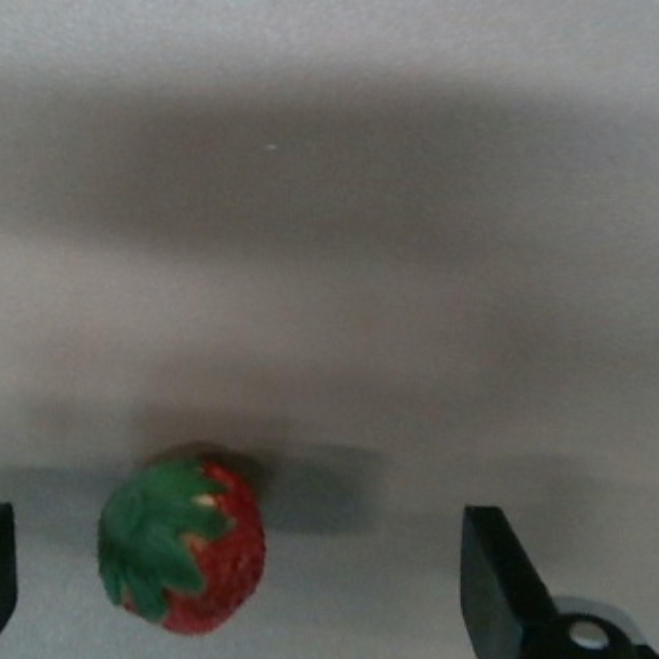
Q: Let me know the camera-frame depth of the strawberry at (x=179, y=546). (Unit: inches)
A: 6
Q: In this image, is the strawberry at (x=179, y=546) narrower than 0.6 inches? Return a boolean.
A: False
